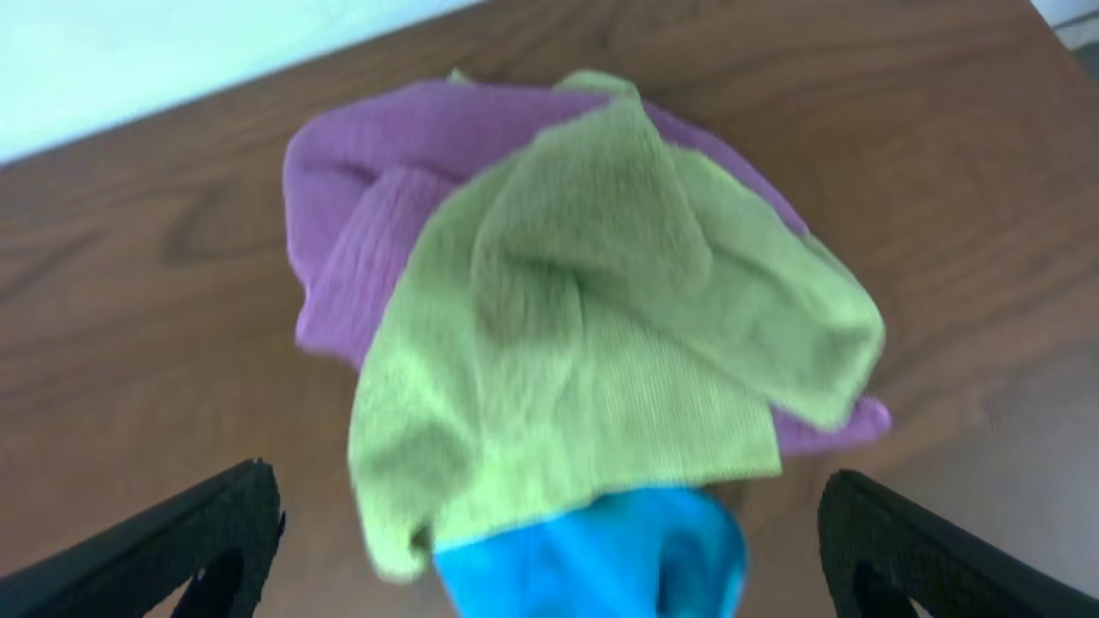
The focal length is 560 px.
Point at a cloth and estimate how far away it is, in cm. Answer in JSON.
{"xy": [615, 308], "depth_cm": 22.5}
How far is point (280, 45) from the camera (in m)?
0.34
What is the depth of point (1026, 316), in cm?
30.2
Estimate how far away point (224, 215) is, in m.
0.32
